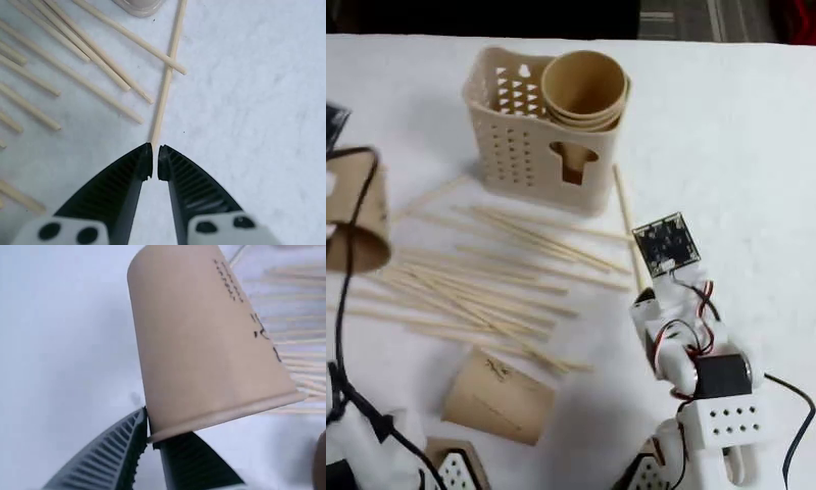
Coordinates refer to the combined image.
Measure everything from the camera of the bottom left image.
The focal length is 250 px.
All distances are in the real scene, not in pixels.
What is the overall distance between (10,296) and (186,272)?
0.377m

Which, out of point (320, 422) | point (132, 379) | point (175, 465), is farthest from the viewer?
point (132, 379)

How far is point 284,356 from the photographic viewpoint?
0.862 ft

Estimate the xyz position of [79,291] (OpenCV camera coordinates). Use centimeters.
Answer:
(-11.6, -10.6, 35.0)

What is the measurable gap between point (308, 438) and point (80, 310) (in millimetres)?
317

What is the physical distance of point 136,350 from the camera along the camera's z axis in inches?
12.58

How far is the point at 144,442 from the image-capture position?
119 mm

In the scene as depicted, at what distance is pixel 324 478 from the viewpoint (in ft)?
0.775

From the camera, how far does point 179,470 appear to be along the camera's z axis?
0.093m

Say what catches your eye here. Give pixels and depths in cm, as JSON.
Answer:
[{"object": "brown paper cup", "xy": [207, 337], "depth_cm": 10.4}]

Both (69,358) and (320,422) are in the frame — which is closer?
(320,422)

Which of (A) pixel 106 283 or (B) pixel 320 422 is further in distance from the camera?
(A) pixel 106 283

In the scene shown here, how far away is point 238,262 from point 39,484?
1.313 ft

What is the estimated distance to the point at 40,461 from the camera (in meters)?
0.365

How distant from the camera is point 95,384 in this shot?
0.339m

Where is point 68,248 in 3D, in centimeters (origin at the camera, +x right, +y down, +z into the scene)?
(-13.4, -16.8, 35.8)

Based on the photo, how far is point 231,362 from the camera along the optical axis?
9.8cm

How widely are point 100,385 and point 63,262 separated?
18.4 cm
